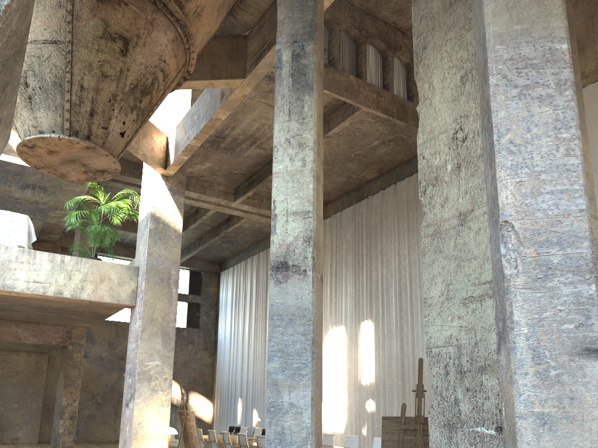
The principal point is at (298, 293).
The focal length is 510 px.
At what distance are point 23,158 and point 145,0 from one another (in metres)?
1.67

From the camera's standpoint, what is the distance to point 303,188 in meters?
3.65

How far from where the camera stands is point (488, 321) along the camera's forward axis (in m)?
2.91

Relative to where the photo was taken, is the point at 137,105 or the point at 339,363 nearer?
the point at 137,105

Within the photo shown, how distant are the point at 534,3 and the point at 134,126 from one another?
343 centimetres

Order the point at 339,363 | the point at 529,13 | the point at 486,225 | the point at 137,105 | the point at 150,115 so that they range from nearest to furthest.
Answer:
the point at 529,13 < the point at 486,225 < the point at 137,105 < the point at 150,115 < the point at 339,363

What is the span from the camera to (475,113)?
3194 millimetres

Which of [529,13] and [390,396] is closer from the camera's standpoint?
[529,13]

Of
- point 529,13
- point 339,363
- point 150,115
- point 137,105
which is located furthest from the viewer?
point 339,363

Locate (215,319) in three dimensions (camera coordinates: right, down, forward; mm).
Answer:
(-4474, 1402, 27589)

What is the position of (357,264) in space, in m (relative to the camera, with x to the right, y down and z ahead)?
(2.00, -0.98, 17.50)

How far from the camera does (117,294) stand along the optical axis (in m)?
8.83

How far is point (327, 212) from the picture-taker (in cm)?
1980

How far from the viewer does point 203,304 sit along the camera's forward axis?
1077 inches

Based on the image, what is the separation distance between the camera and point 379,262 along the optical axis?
16.6m

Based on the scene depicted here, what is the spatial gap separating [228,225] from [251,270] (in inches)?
140

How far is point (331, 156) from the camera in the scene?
1610 cm

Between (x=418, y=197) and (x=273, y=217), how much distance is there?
12622 mm

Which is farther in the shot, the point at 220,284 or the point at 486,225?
the point at 220,284

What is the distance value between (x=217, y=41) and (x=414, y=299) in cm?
1004

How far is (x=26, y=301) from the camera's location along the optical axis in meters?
11.4

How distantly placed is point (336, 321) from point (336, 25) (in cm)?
942

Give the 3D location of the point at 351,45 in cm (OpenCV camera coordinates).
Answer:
(135, -633, 1308)
